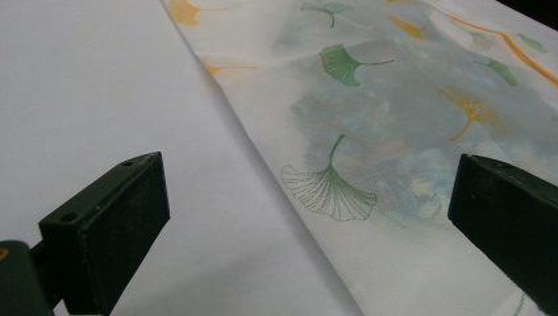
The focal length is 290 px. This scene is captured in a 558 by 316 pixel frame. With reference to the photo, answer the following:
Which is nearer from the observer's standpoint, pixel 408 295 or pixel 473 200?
pixel 473 200

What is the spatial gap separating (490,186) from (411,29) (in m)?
0.286

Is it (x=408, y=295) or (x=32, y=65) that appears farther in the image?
(x=32, y=65)

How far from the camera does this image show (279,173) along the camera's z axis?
0.175 meters

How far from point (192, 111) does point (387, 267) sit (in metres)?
0.156

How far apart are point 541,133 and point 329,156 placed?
20.8 cm

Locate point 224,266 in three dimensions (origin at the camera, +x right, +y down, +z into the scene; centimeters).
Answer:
(-2.7, 5.3, 14.0)

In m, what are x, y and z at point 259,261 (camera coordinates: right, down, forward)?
(-0.010, 0.052, 0.145)

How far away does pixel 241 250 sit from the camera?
5.76 inches

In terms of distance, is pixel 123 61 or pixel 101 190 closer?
pixel 101 190

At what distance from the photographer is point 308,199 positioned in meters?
0.167

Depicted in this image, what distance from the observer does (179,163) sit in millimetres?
172

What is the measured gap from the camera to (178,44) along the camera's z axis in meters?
0.244

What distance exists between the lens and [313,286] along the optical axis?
142 millimetres

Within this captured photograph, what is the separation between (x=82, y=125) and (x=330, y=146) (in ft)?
0.517

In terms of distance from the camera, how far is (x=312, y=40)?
0.260 metres

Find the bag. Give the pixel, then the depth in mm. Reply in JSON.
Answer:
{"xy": [395, 99], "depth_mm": 219}

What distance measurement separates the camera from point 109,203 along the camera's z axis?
0.068m
